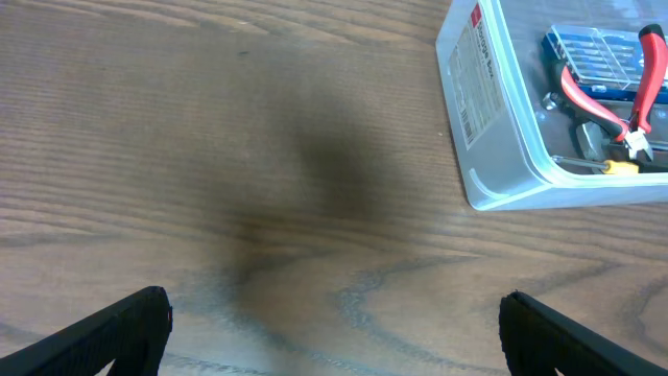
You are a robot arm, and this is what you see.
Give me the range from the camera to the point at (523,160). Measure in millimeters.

~178mm

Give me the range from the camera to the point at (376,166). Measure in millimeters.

~261mm

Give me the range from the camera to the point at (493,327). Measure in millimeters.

~231mm

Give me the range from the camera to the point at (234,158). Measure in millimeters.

~252mm

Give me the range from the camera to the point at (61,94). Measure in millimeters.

~254mm

